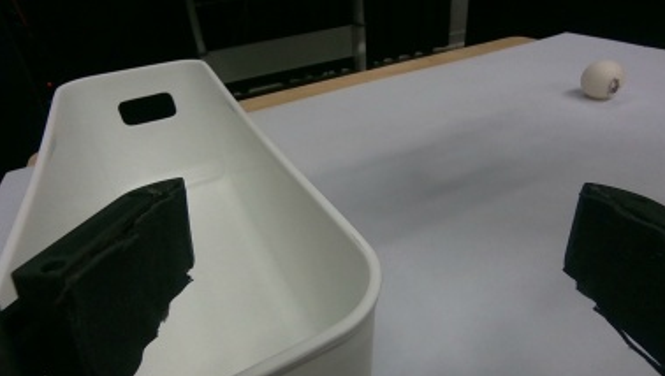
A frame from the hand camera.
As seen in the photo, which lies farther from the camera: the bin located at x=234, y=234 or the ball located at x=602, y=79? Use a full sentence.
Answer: Looking at the bin located at x=234, y=234 and the ball located at x=602, y=79, the one further back is the ball.
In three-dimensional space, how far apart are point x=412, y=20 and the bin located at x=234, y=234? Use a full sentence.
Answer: Taking depth into account, point x=412, y=20 and the bin located at x=234, y=234 are 97.0 in apart.
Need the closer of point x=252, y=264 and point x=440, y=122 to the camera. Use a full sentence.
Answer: Comparing point x=252, y=264 with point x=440, y=122, the nearer to the camera is point x=252, y=264.
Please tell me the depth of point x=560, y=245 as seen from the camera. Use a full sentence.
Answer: The depth of point x=560, y=245 is 9.2 in.
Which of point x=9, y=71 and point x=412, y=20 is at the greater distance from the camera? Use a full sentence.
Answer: Between point x=9, y=71 and point x=412, y=20, the greater distance from the camera belongs to point x=412, y=20.
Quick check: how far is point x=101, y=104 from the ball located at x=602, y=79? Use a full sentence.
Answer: Measured point to point, point x=101, y=104 and the ball located at x=602, y=79 are 18.5 in apart.
